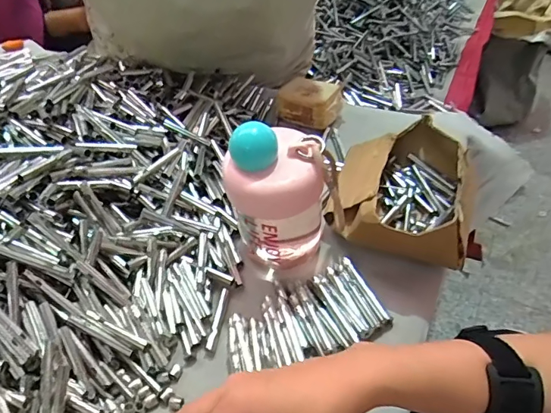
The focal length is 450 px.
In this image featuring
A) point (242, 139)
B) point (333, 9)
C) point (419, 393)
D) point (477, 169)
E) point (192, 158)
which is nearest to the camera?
point (419, 393)

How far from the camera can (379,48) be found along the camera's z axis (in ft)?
3.426

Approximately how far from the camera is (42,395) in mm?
365

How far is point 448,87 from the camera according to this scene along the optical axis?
110.1cm

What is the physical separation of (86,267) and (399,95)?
797 mm

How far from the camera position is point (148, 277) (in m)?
0.452

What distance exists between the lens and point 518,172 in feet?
2.189

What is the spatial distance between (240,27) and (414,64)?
2.130 feet

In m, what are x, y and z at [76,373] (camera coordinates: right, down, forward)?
(-0.173, 0.145, 0.386)

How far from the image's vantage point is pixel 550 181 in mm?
1483

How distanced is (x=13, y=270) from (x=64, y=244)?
0.168 ft

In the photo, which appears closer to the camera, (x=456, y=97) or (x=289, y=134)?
(x=289, y=134)

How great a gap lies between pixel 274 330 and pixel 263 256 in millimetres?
82

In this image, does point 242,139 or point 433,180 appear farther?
point 433,180

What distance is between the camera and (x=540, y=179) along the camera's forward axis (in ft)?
4.880

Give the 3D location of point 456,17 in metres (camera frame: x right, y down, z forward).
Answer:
(0.515, -0.539, 1.309)

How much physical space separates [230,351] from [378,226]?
17.6 cm

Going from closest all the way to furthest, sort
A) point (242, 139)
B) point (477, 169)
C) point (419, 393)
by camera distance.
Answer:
1. point (419, 393)
2. point (242, 139)
3. point (477, 169)

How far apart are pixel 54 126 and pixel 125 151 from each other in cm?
8.8

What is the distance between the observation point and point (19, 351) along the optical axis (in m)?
0.370

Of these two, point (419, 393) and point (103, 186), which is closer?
point (419, 393)

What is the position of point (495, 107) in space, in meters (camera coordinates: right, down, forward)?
(0.777, -0.352, 1.634)

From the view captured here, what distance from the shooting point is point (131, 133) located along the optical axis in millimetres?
546
